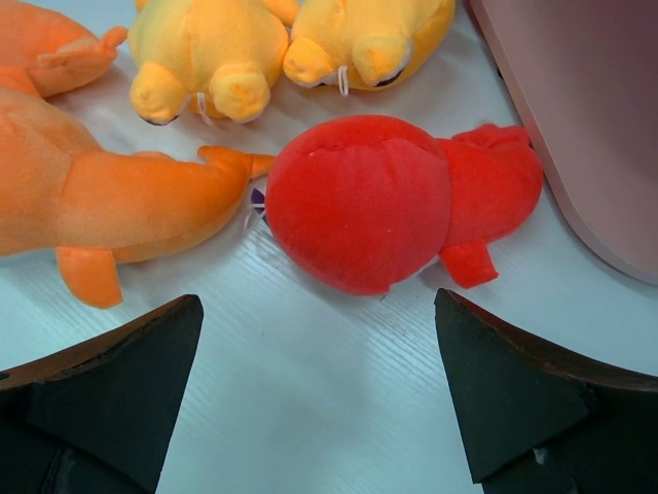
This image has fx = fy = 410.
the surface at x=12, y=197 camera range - 21.7 centimetres
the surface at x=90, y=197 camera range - 23.3 centimetres
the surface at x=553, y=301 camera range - 29.2 centimetres
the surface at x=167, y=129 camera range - 32.5 centimetres
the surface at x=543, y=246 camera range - 30.1 centimetres
